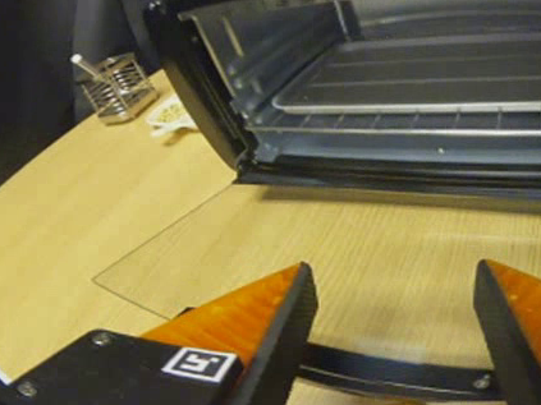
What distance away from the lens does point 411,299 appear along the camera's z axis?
228 mm

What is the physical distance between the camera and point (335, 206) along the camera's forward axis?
0.32 meters

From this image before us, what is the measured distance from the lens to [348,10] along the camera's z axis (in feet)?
1.37

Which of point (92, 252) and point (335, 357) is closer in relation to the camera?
point (335, 357)

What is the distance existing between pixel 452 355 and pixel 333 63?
308 mm

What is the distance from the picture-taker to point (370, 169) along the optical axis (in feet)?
0.92

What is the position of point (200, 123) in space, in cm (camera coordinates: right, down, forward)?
(-5.6, -6.6, 31.4)

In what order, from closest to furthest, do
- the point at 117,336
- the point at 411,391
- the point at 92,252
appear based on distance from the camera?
1. the point at 117,336
2. the point at 411,391
3. the point at 92,252

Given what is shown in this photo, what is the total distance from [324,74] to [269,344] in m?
0.31

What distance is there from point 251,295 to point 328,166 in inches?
7.28

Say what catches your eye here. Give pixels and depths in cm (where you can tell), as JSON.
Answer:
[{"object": "small wire basket", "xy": [120, 87]}, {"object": "dark handle", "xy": [398, 378], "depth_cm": 18.4}, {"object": "wire rack", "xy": [446, 122]}]

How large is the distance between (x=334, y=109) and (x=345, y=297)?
156 millimetres

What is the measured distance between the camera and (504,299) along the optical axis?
108 mm

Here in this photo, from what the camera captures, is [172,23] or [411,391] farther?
[172,23]

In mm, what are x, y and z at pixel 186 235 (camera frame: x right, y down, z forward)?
(-73, 34, 355)

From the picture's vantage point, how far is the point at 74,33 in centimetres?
94.1

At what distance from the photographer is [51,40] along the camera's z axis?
906 mm

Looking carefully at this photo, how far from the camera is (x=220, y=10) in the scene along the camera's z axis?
0.799 ft
